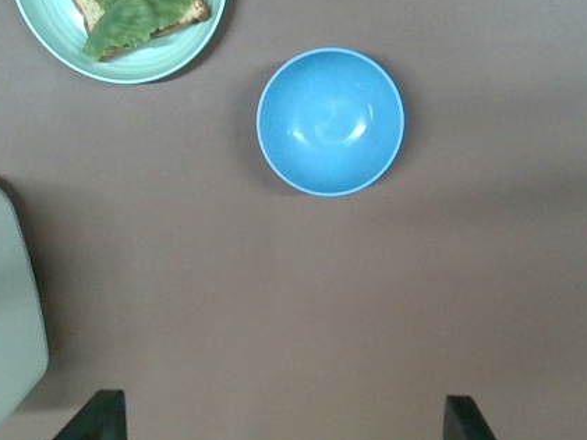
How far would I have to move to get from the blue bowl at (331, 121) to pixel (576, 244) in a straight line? Approximately 29.9 cm.
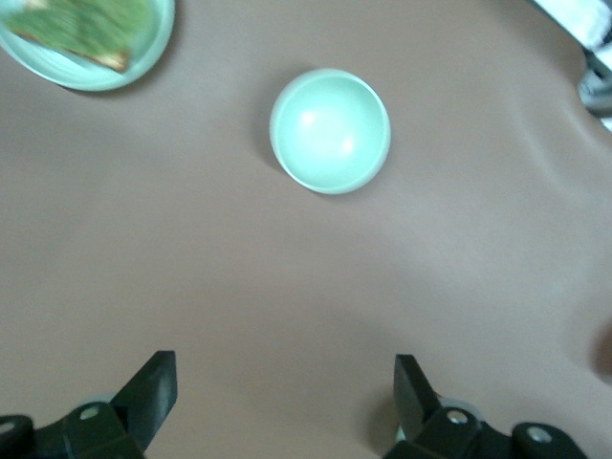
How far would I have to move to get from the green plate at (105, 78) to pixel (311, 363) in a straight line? Approximately 46.1 cm.
